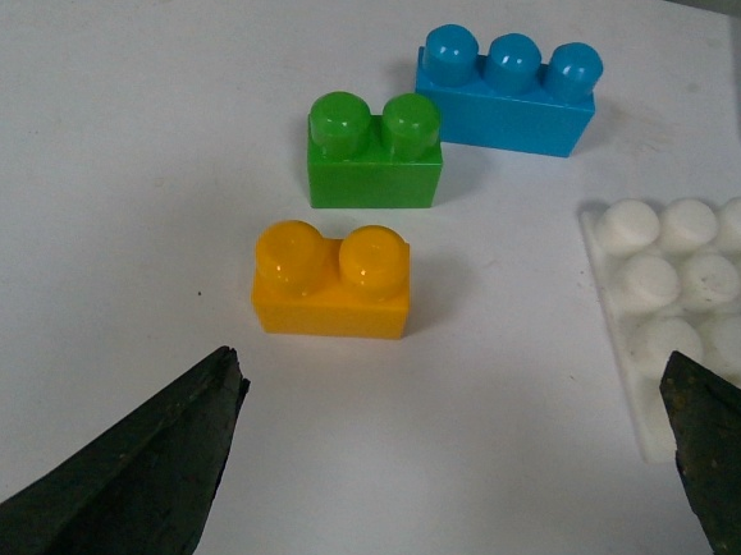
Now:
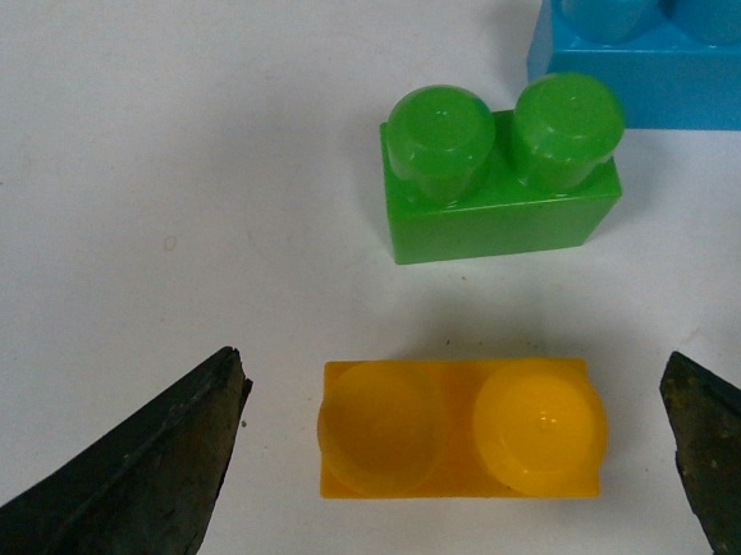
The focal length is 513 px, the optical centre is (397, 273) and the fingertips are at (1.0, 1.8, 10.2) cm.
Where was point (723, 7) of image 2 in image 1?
[507, 75]
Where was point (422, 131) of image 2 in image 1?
[330, 111]
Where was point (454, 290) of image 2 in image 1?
[347, 224]
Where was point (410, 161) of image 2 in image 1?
[322, 127]
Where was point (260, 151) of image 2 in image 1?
[228, 132]
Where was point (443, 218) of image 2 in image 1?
[340, 168]
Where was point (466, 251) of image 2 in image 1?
[355, 201]
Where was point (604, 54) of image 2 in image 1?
[446, 93]
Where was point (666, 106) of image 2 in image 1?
[486, 131]
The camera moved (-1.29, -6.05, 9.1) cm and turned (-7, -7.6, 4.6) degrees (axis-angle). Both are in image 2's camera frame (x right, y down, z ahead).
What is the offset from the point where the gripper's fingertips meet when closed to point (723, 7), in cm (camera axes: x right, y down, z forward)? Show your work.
Match in image 1: (507, 75)
Lens distortion: small
Corrected for the turn = (507, 75) rotated by (7, 7.6, -4.6) degrees = (569, -22)
Shift in x = 569 - 723 = -154 px
Pixels from centre = 569 - 397 = 172 px
Depth = (focal length * move right - pixels from centre * move ahead) / shift = (513 * (-1.29) - 172 * 9.1) / (-154) = (-661.77 - 1565.2) / (-154) = -2226.97 / (-154) = 14.5 cm
Right of the camera = (x - centre x) * depth / focal length = (723 - 397) * 14.5 / 513 = 9.2 cm
Down from the camera = (y - centre y) * depth / focal length = (7 - 273) * 14.5 / 513 = -7.5 cm
From the fingertips = (right, down, depth) - fingertips = (9.2, -7.5, 14.5) - (1.0, 1.8, 10.2) = (8.2, -9.3, 4.3) cm
Between the fingers? no
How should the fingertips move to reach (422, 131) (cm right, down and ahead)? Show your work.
Match in image 1: (330, 111)
Lens distortion: small
Corrected for the turn = (330, 111) rotated by (7, 7.6, -4.6) degrees = (381, 45)
Shift in y = 45 - 131 = -86 px
Pixels from centre = 45 - 273 = -228 px
Depth = (focal length * move down - pixels from centre * move ahead) / shift = (513 * (-6.05) - (-228) * 9.1) / (-86) = (-3103.65 - (-2074.8)) / (-86) = -1028.85 / (-86) = 12.0 cm
Right of the camera = (x - centre x) * depth / focal length = (422 - 397) * 12.0 / 513 = 0.6 cm
Down from the camera = (y - centre y) * depth / focal length = (131 - 273) * 12.0 / 513 = -3.3 cm
From the fingertips = (right, down, depth) - fingertips = (0.6, -3.3, 12.0) - (1.0, 1.8, 10.2) = (-0.4, -5.1, 1.8) cm
Between the fingers? no
